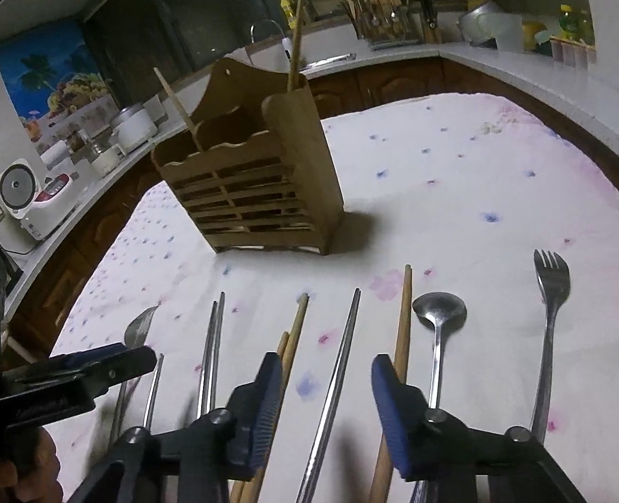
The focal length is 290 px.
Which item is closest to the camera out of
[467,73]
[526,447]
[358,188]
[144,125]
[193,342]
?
[526,447]

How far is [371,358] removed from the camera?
6.52 inches

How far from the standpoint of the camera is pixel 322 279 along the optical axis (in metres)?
0.23

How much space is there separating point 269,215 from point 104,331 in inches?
10.21

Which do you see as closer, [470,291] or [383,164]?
[470,291]

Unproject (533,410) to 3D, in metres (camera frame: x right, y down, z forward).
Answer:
(0.119, 0.080, 0.103)

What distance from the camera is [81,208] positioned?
919mm

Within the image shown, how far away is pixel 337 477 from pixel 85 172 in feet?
6.27

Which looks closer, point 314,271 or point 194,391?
point 194,391

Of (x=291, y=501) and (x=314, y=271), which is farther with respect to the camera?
(x=314, y=271)

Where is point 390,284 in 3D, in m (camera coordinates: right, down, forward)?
(0.058, 0.023, 0.203)

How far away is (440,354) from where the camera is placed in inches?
5.93

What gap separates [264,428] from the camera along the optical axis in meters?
0.08

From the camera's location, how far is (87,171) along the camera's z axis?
4.365ft

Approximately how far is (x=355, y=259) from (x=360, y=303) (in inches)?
1.73

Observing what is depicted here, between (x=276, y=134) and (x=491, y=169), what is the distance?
22.9 cm

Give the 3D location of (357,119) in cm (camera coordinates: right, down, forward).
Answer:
(8.0, -23.5, 47.4)

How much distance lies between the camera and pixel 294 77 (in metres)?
0.20

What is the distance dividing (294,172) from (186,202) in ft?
0.43

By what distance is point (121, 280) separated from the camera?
0.36 metres

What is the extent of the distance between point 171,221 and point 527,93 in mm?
672

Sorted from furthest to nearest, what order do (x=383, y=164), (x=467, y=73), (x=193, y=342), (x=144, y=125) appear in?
1. (x=144, y=125)
2. (x=467, y=73)
3. (x=383, y=164)
4. (x=193, y=342)

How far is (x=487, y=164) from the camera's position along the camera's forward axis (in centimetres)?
27.2
